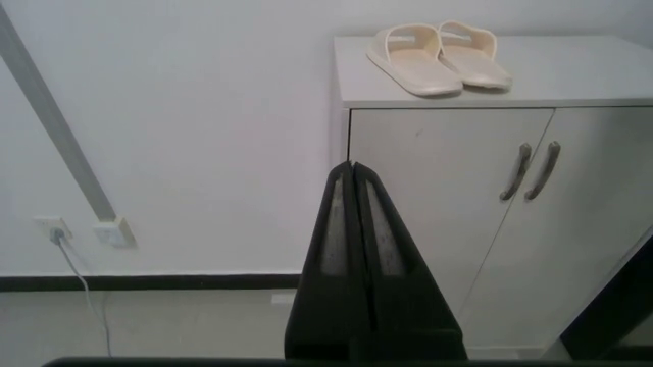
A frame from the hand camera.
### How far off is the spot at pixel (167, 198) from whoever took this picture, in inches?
32.6 in

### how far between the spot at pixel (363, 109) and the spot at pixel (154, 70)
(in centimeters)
47.0 cm

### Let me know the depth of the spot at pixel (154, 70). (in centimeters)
64.3 cm

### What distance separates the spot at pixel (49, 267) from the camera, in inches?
38.2 in

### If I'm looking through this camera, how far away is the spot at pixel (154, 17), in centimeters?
58.8 cm

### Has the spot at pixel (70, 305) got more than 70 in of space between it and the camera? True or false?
False

